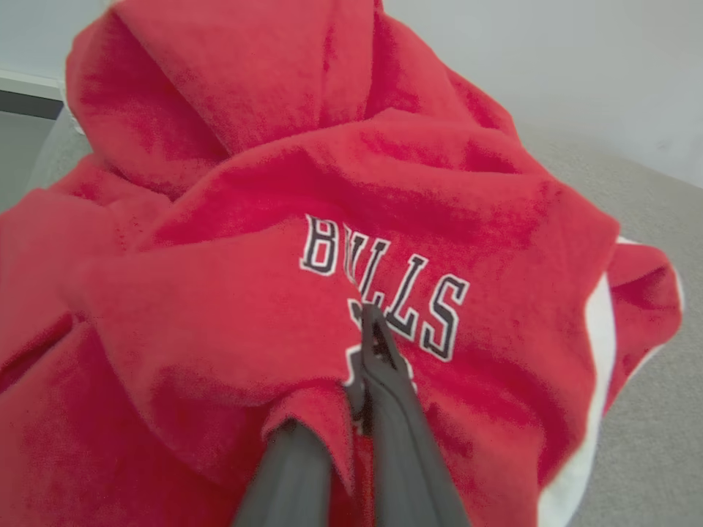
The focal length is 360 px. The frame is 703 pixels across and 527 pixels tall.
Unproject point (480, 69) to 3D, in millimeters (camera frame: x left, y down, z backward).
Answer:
(-172, -258, -489)

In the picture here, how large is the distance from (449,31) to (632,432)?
0.468 meters

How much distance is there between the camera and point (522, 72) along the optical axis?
0.493 meters

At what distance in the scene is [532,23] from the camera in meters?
0.440

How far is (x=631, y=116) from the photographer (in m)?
0.539

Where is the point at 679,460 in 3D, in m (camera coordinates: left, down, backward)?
(-0.143, 0.085, -0.141)

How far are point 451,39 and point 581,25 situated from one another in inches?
6.18

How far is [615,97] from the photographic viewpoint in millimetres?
517

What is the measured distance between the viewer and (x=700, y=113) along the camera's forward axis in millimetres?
523

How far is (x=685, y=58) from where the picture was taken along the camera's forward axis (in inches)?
18.15

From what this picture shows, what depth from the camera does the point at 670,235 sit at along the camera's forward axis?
0.827ft

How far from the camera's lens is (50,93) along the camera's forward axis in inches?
19.45

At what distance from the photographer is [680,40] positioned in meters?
0.444

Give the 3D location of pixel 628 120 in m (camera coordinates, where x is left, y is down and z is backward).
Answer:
(-0.425, -0.220, -0.545)

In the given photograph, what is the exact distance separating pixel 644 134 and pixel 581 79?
0.171m
